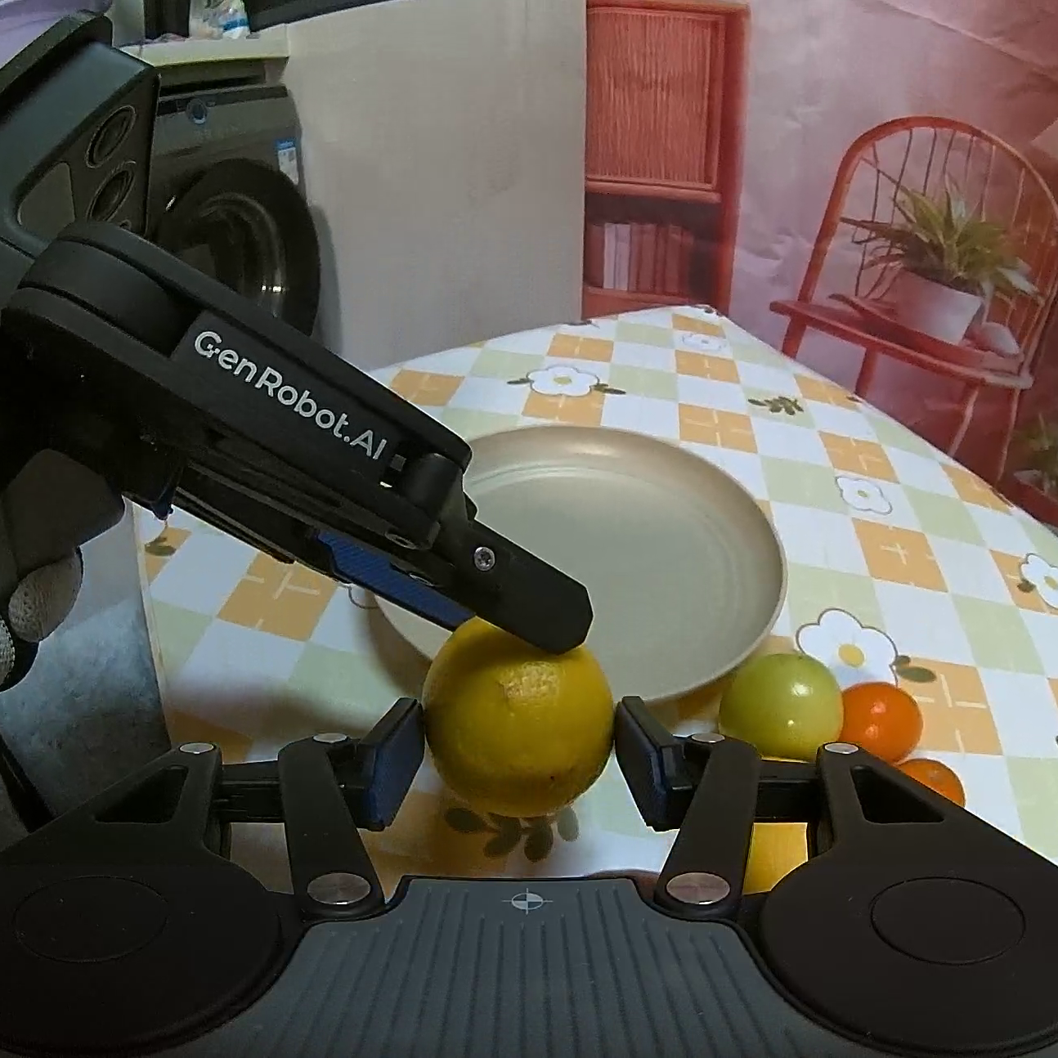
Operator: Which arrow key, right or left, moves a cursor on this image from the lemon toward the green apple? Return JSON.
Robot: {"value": "right"}
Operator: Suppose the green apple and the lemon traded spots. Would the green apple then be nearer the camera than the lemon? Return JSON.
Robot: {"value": "yes"}
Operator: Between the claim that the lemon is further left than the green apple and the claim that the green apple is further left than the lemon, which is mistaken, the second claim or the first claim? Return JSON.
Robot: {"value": "the second claim"}
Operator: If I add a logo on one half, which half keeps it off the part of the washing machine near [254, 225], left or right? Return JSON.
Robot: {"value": "right"}
